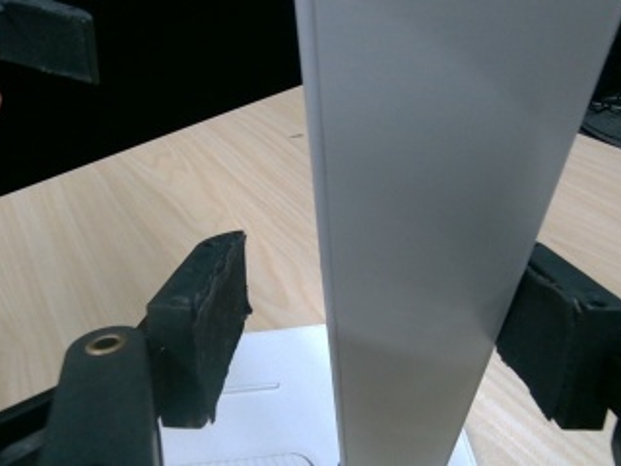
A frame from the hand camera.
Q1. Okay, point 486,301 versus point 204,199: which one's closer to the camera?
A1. point 486,301

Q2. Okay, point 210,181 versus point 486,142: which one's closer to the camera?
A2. point 486,142

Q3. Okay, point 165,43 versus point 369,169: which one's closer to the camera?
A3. point 369,169

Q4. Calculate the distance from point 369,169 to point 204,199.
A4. 34.9 centimetres

